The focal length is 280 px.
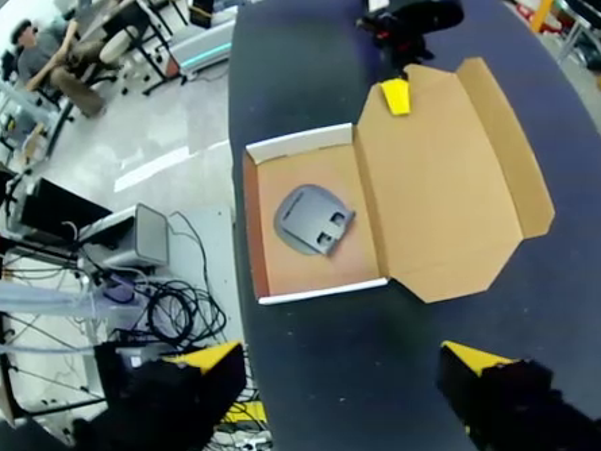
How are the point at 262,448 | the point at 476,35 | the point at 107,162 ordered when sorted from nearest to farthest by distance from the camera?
the point at 476,35 < the point at 262,448 < the point at 107,162

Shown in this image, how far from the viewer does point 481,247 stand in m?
0.239

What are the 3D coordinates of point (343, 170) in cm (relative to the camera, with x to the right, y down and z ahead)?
(5.6, -7.3, 36.8)

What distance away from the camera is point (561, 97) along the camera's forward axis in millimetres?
333

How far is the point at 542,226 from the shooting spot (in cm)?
19.6

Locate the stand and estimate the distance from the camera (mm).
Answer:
[315, 220], 336 mm

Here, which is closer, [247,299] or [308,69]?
[247,299]

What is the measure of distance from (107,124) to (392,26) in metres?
2.315

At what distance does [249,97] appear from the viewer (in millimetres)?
443

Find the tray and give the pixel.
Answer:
(293, 289)

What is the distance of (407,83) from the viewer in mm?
276

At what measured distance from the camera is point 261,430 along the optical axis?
37.81 inches

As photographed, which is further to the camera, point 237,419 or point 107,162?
point 107,162

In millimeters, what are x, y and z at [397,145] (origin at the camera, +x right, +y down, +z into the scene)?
(108, -93, 299)

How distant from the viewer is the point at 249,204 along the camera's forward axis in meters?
0.349

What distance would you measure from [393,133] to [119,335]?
1.297 m

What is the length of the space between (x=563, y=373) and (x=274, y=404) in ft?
1.350

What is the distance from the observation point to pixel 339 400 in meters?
0.291

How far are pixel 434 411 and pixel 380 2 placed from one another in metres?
0.490
